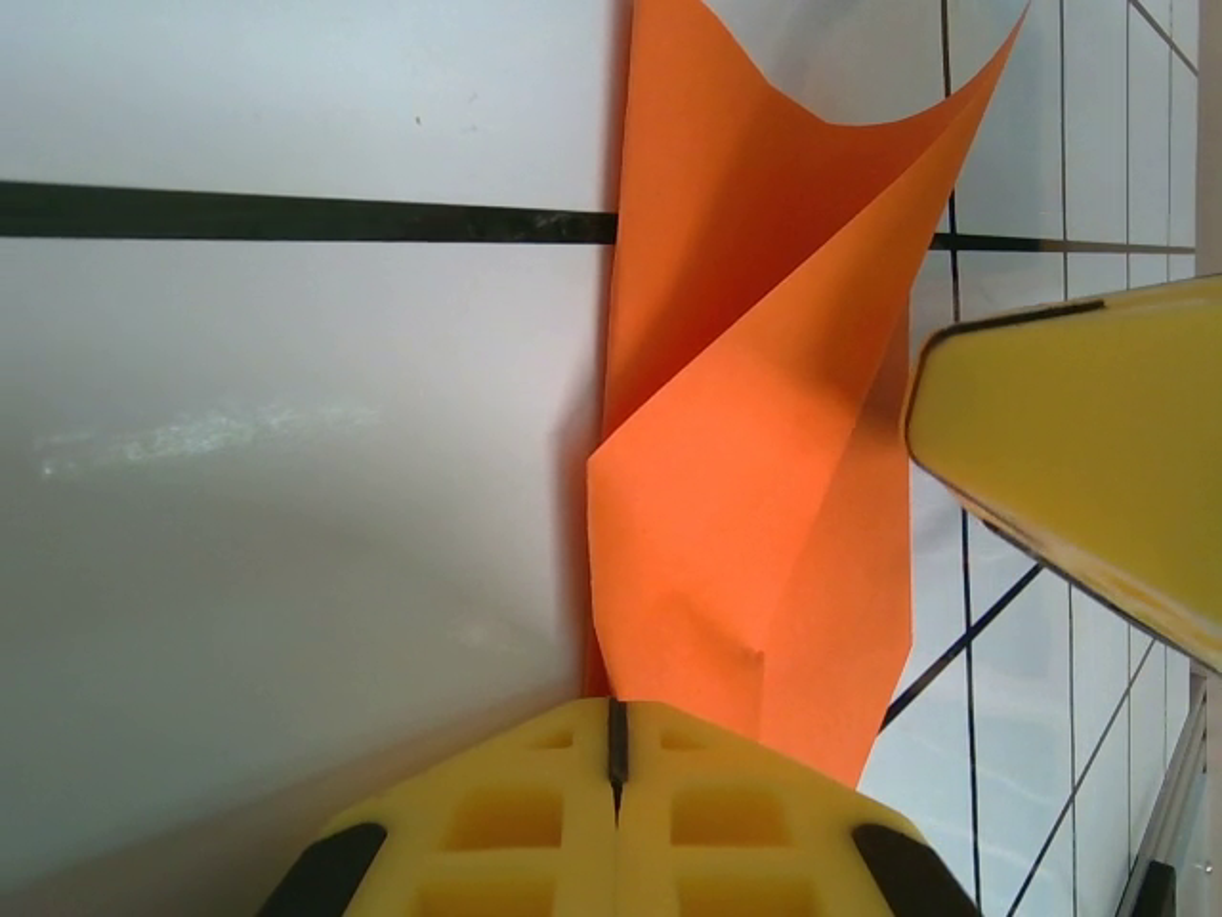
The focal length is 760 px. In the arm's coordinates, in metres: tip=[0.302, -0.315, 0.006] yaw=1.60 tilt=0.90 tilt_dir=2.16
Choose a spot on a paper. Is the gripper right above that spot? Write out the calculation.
Paper: pixel (764, 480)
Spot straight below the gripper: (591, 728)
Error right in the image ≈ 0.035 m
Error up in the image ≈ 0.030 m
Image right, in the arm's axes = (cos(yaw), sin(yaw)) = (cos(1.60), sin(1.60)) = (-0.029, 1.000)
Image up, in the arm's axes = (-sin(yaw), cos(yaw)) = (-1.000, -0.029)
Move = error right · image right + error up · image up = 0.035 · (-0.029, 1.000) + 0.030 · (-1.000, -0.029) = (-0.031, 0.034) m
Goal = tip + move = (0.302, -0.315) + (-0.031, 0.034) = (0.271, -0.281) m
Length of the move = √((-0.031)² + 0.034²) = 0.046 m
Lined up (within 0.02 m)? 0.046 ≥ 0.02, so no
